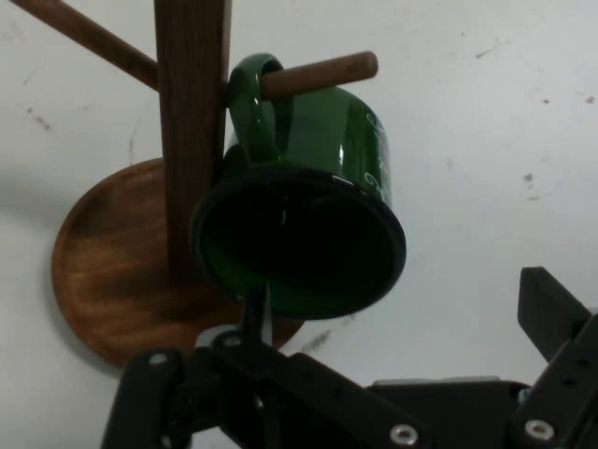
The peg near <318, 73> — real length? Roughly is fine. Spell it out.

Four centimetres.

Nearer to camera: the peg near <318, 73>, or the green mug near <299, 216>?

The peg.

